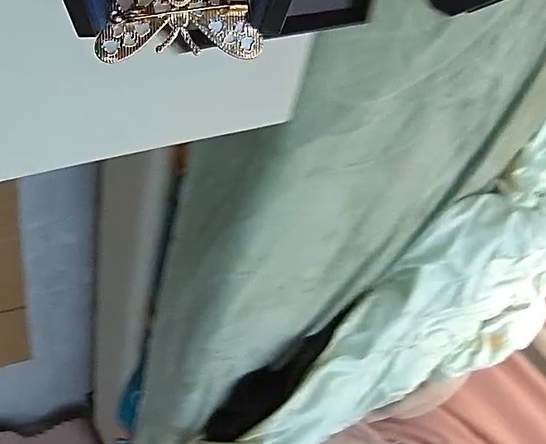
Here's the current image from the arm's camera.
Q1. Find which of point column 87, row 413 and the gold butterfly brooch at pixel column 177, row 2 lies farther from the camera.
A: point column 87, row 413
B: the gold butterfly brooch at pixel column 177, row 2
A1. A

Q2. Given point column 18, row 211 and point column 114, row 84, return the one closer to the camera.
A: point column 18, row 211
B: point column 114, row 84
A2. B

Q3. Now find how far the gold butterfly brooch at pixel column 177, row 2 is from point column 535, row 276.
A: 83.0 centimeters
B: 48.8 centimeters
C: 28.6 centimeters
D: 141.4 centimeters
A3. D

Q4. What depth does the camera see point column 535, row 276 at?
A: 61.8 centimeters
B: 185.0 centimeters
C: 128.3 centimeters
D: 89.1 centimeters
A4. C

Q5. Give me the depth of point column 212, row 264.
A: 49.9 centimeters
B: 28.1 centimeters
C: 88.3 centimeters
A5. A

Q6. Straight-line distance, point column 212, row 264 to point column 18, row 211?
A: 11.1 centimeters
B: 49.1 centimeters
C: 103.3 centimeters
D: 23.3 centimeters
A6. B

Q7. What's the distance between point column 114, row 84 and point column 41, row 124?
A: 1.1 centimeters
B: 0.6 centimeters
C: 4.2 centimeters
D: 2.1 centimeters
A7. C

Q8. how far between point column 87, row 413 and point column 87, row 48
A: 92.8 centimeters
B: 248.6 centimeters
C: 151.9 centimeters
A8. C

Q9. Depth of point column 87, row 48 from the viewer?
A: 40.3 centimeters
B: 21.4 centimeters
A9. B

